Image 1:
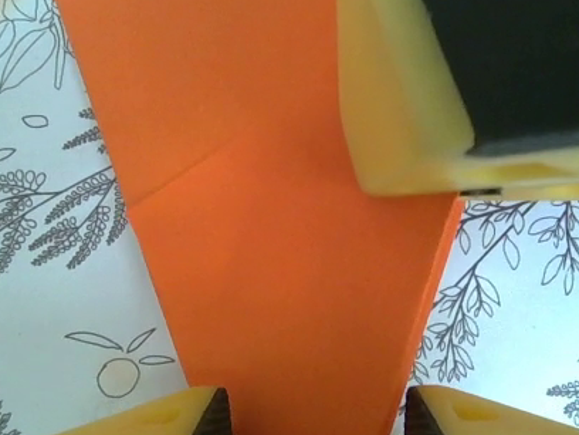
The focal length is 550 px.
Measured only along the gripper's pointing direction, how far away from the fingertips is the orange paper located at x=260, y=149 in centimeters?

4.1 cm

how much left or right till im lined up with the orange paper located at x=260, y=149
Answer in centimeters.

Left by 1.2 cm

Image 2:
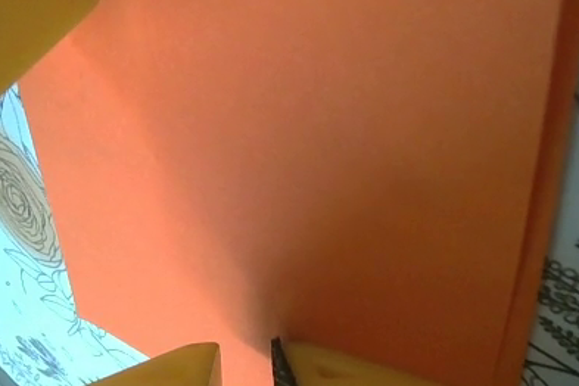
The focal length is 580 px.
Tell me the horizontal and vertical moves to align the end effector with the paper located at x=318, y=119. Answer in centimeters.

Right by 0.7 cm, up by 4.7 cm

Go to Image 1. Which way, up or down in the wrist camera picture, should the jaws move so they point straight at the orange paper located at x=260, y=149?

Up

